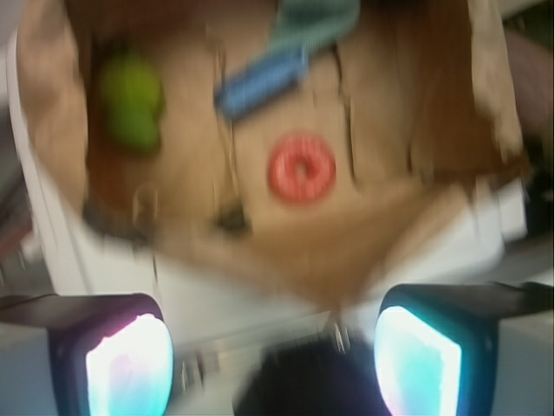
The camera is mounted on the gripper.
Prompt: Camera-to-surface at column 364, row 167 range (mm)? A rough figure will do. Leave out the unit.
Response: 246

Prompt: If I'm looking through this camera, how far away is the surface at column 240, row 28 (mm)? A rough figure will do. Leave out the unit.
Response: 234

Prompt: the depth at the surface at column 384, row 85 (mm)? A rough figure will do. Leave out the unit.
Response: 246

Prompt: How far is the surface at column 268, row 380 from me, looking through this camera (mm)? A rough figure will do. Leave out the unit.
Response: 232

